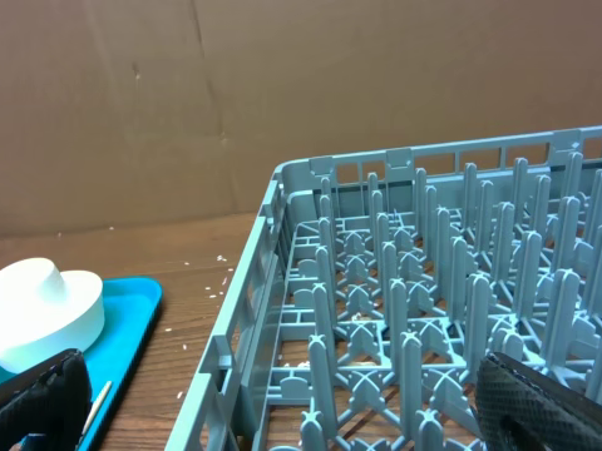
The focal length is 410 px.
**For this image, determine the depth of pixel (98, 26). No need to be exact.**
Approx. 53 cm

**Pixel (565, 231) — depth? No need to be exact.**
Approx. 37 cm

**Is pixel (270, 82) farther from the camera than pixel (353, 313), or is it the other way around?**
Pixel (270, 82)

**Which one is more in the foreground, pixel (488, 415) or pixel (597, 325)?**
Pixel (488, 415)

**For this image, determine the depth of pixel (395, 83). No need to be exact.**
Approx. 55 cm

